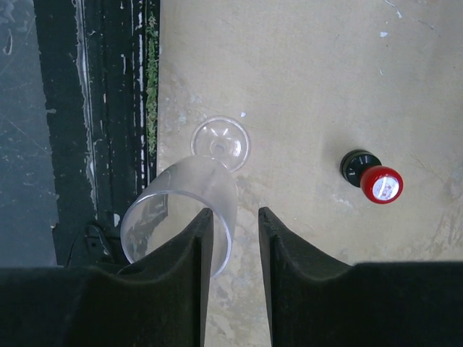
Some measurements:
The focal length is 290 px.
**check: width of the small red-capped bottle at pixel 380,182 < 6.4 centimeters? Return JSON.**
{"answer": true}

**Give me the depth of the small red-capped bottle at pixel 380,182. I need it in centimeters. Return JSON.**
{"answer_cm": 26.0}

